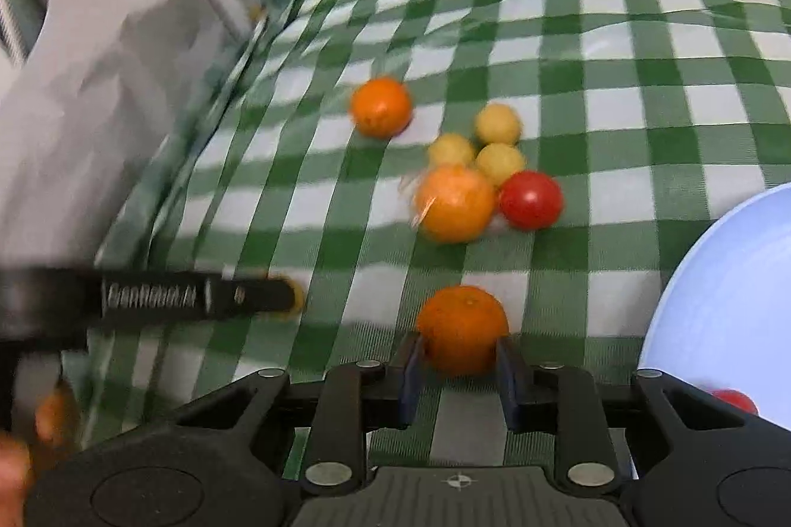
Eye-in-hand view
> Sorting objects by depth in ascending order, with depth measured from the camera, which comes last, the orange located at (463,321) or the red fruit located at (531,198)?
The red fruit.
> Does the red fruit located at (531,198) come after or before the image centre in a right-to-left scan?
Before.
